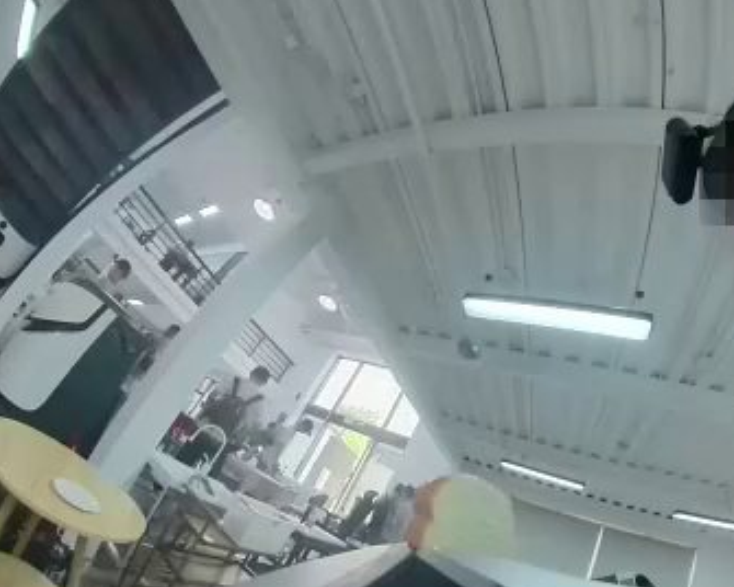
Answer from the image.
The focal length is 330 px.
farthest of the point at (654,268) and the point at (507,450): the point at (507,450)
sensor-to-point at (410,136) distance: 6 feet
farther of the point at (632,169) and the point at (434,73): the point at (434,73)
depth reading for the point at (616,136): 4 feet
